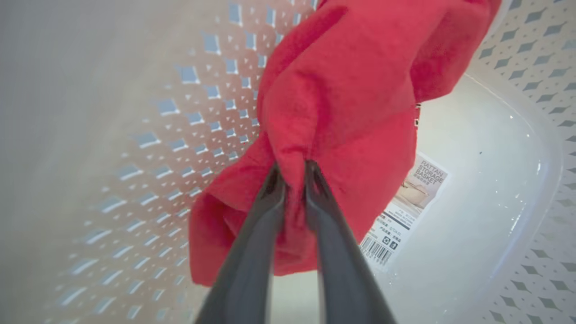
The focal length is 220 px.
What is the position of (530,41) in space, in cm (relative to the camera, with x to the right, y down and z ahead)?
(12.2, -5.6, 10.4)

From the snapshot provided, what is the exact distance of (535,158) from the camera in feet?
0.46

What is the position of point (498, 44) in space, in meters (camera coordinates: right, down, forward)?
(0.115, -0.059, 0.115)

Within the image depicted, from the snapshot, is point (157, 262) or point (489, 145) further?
point (489, 145)

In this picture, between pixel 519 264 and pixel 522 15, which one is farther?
pixel 519 264

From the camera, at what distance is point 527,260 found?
0.13 meters

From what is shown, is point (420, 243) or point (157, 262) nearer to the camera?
point (157, 262)

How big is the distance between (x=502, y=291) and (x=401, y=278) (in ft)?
0.20

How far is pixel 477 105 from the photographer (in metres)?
0.15

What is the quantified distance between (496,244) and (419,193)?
0.192ft

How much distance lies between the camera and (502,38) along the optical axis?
0.11 meters

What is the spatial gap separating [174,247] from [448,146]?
20.6 cm

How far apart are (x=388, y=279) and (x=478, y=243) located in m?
0.07

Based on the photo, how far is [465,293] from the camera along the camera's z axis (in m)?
0.15

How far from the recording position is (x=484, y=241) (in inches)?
5.94

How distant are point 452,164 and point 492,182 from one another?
0.096ft

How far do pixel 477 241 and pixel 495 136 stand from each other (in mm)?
78

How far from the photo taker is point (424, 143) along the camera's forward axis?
6.77 inches

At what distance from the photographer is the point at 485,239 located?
15.2 cm

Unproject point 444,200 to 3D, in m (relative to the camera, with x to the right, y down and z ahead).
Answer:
(0.121, 0.037, 0.168)

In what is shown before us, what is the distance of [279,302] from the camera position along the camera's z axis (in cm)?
16.1
